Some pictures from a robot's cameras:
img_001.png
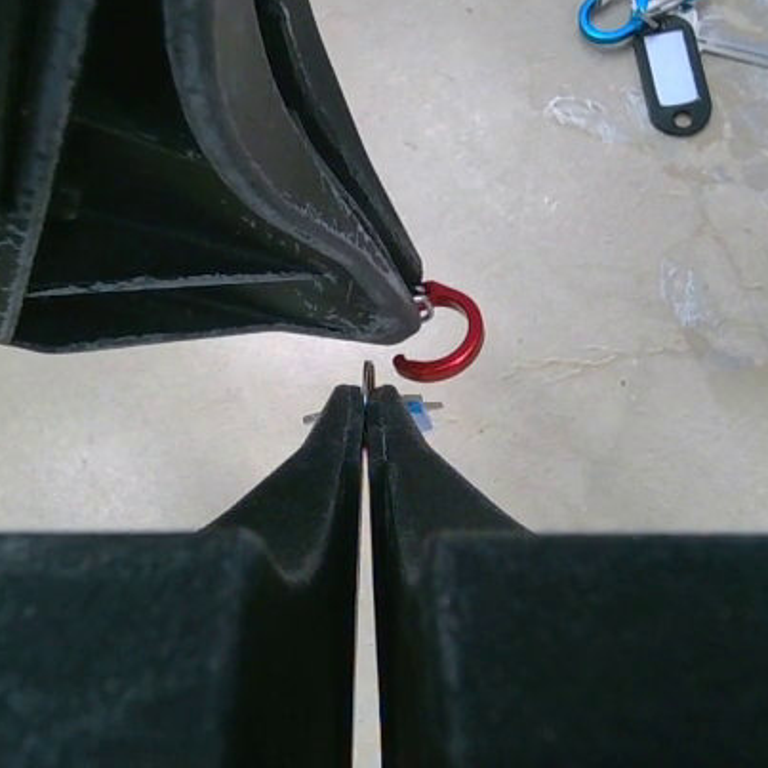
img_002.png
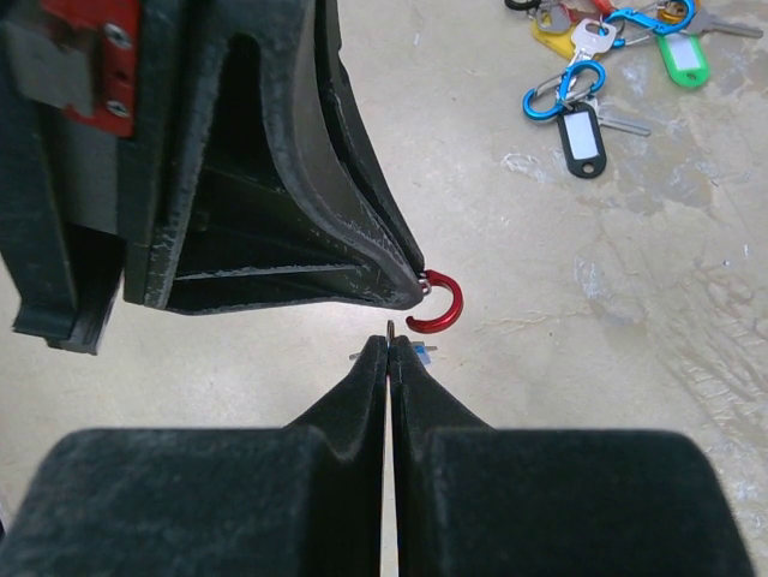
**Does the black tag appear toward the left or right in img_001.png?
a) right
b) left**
a) right

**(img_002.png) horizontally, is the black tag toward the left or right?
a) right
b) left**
a) right

